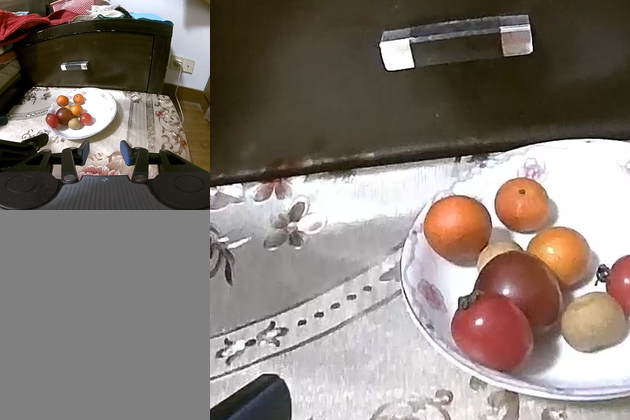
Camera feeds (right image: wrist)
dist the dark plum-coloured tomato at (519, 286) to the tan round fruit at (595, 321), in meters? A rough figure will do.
Looks like 0.04 meters.
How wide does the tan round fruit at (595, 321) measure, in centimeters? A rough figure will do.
Around 3 centimeters across.
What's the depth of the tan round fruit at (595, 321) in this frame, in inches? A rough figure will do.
Somewhere near 10 inches.
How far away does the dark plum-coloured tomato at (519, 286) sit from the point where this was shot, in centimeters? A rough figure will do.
Close to 25 centimeters.
